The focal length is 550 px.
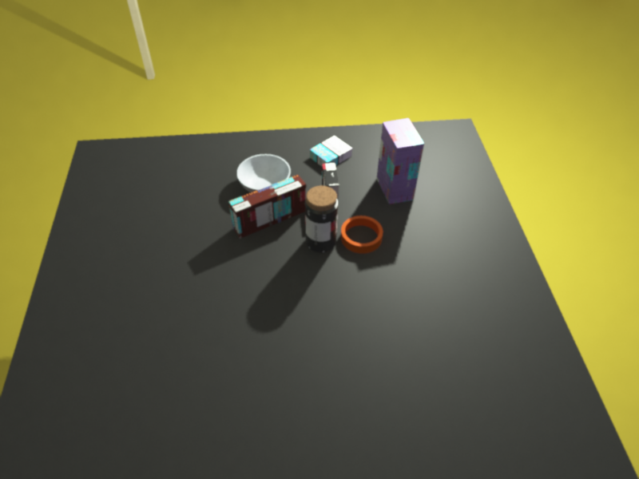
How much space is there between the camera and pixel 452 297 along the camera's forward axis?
1132mm

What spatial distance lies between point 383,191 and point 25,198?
1645 millimetres

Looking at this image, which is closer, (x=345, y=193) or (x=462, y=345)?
(x=462, y=345)

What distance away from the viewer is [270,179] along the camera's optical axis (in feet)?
4.461

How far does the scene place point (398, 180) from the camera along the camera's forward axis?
125.7 cm

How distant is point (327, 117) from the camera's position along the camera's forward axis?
2639 millimetres

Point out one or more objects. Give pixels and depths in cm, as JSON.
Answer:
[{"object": "box", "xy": [331, 152], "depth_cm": 139.4}]

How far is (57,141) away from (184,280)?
1710mm

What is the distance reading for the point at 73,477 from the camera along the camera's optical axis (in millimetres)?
892

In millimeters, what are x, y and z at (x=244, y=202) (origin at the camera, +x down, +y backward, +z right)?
(-80, -1188, -163)

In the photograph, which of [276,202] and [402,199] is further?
[402,199]

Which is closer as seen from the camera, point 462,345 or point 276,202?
point 462,345

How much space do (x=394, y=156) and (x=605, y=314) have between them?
1.163 metres

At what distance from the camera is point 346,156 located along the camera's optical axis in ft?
4.619

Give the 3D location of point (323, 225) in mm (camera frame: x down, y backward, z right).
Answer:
(-29, -1138, 9)

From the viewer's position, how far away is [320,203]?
1.106 m

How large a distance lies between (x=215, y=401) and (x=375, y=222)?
1.704 feet

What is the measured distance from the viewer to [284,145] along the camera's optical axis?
1452 mm
